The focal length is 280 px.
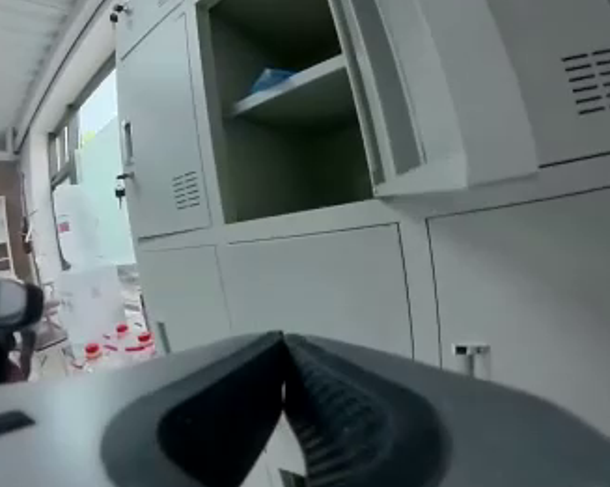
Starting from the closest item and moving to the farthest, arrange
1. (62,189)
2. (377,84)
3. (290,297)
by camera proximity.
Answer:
1. (377,84)
2. (290,297)
3. (62,189)

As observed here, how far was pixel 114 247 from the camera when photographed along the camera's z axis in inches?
88.20

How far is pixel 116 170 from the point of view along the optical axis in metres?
2.03

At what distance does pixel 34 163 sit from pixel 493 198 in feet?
15.13

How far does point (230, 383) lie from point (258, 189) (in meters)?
0.46

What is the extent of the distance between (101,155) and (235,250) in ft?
8.46

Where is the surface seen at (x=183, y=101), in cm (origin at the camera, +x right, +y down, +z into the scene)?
(-21.8, -25.0, 43.9)

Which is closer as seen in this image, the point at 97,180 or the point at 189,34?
the point at 189,34

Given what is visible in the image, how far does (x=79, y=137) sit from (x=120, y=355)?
2662mm

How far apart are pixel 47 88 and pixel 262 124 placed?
3.37m

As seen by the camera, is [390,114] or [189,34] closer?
[390,114]

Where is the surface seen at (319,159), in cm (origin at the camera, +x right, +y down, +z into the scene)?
(4.1, -22.6, 74.0)

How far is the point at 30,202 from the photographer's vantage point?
2756 millimetres

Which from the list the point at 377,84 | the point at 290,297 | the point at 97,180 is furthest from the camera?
the point at 97,180

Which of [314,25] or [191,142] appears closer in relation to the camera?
[191,142]

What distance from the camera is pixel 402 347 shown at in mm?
333

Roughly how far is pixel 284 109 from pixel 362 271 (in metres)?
0.33

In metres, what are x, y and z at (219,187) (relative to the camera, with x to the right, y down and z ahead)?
(-0.138, -0.088, 0.435)

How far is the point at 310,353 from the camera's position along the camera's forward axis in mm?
100

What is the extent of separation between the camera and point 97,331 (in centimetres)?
136.5

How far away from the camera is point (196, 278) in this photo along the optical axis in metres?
0.49

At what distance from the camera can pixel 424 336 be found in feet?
1.05

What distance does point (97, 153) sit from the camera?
2.18 m
